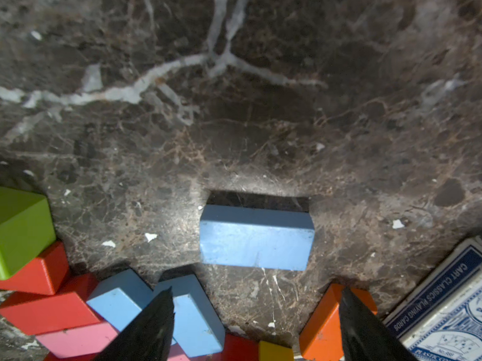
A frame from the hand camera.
### If the brick @ (x=37, y=313) shifted slightly right in the frame, would the horizontal distance between the brick @ (x=37, y=313) and the blue block @ (x=254, y=238) shrink?
yes

### If the gripper were lined up over the brick @ (x=37, y=313) but meant to reach the orange block @ (x=321, y=346), which way should it shift in the image, left or right?
right

### If the arm on the image's left takes whichever of the two is further left, which does it take, the orange block @ (x=321, y=346) or the pink block @ (x=87, y=339)?
the pink block

### Facing the camera, which way do I nudge the blue block @ (x=254, y=238) so it gets nearer the pink block @ (x=87, y=339), my right or left?
right

